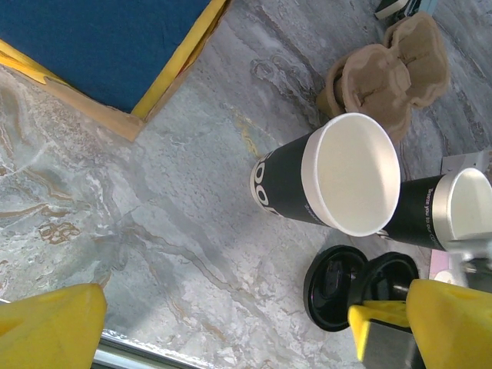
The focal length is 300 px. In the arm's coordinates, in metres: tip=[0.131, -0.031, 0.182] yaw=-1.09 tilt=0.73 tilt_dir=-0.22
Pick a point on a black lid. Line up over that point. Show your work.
Black lid: at (334, 269)
Spot straight below the gripper: (148, 244)
Error right in the image ≈ 0.188 m
Error up in the image ≈ -0.035 m
Image right, in the arm's axes = (cos(yaw), sin(yaw)) = (cos(-1.09), sin(-1.09)) = (0.462, -0.887)
Image up, in the arm's axes = (-sin(yaw), cos(yaw)) = (0.887, 0.462)
Move = error right × image right + error up × image up = 0.188 × (0.462, -0.887) + (-0.035) × (0.887, 0.462) = (0.056, -0.183) m
Goal = tip + move = (0.131, -0.031) + (0.056, -0.183) = (0.187, -0.214) m
Distance to move = √(0.056² + (-0.183)²) = 0.191 m
Already lined up (within 0.02 m)? 0.191 ≥ 0.02, so no
